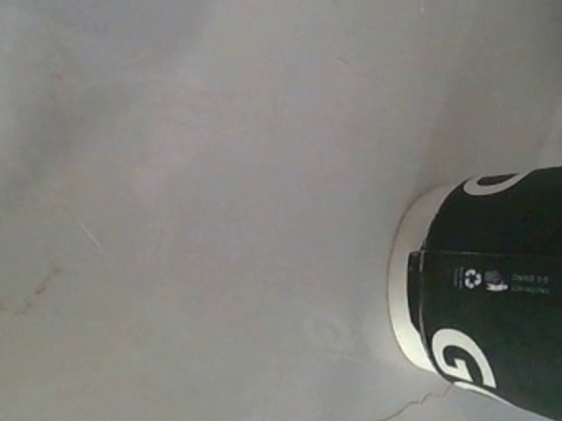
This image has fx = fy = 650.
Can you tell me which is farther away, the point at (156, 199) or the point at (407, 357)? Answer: The point at (407, 357)
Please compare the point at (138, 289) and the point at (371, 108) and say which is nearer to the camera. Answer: The point at (138, 289)
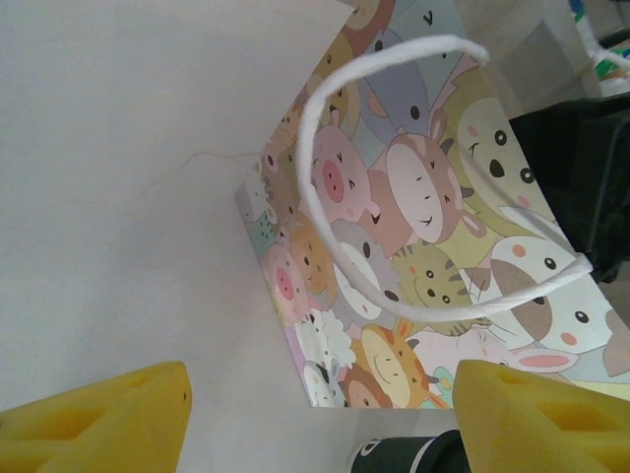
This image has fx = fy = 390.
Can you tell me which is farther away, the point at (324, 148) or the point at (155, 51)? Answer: The point at (155, 51)
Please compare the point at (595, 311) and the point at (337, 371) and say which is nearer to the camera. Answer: The point at (595, 311)
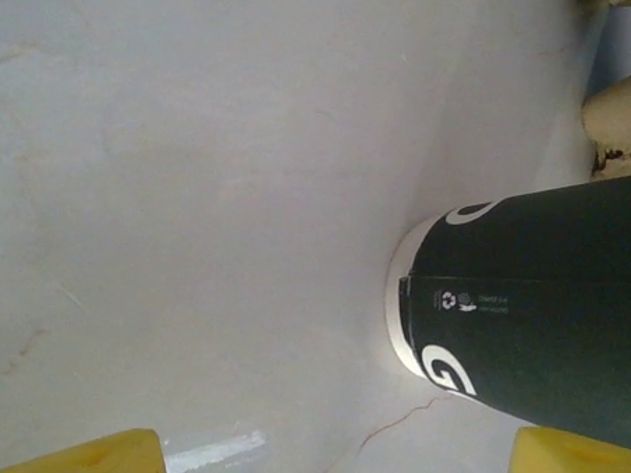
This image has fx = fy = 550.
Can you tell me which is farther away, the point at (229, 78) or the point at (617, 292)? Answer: The point at (229, 78)
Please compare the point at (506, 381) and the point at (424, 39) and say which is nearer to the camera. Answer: The point at (506, 381)
